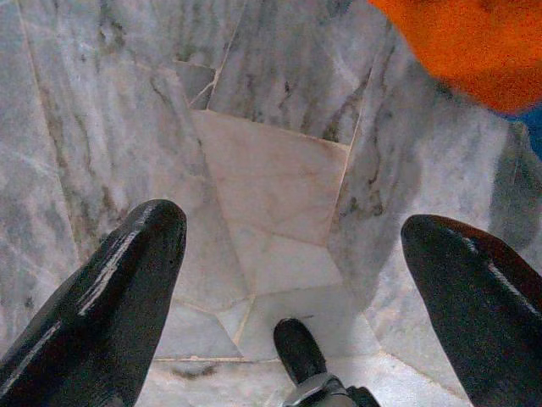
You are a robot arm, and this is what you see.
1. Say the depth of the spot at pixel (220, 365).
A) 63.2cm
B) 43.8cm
A)
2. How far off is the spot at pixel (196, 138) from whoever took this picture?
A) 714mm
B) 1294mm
A)
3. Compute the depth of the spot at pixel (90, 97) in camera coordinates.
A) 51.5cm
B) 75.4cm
B)
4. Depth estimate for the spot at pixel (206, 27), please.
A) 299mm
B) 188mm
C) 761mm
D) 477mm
C)
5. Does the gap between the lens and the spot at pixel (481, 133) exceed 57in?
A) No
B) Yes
A)
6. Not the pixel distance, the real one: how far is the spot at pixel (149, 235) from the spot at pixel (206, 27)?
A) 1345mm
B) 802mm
B)
